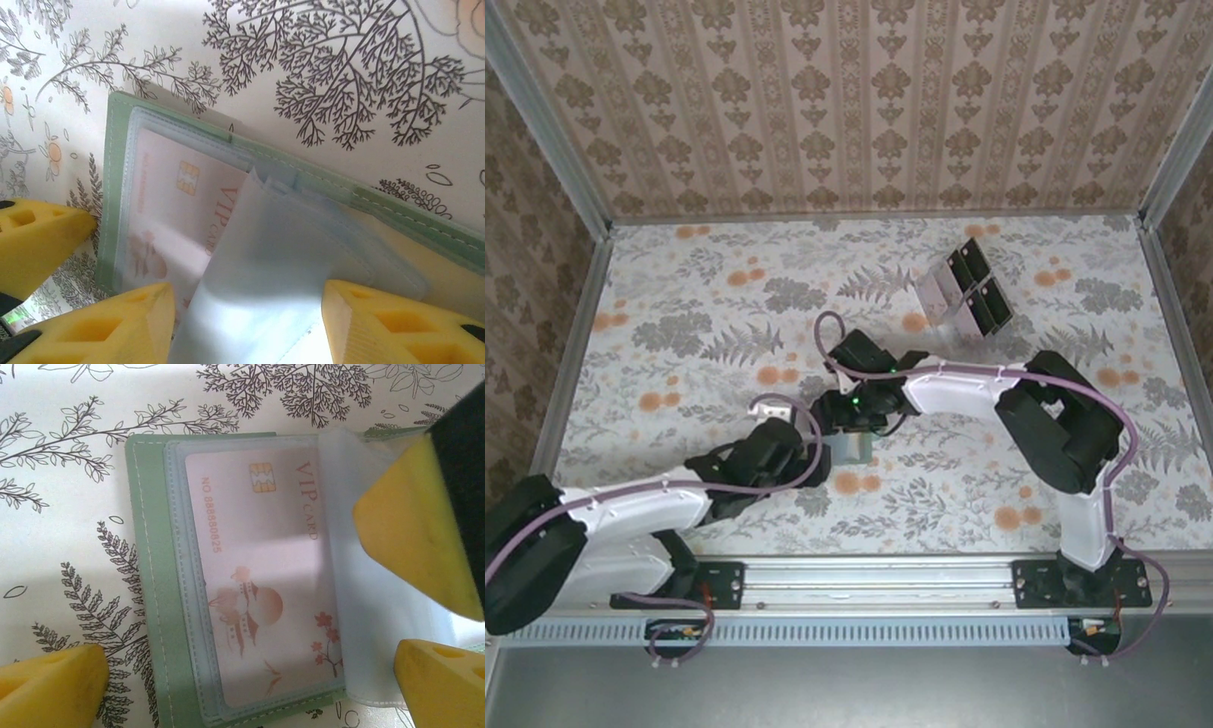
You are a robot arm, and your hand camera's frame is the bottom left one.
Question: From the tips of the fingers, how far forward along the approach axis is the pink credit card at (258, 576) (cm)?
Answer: 1.8 cm.

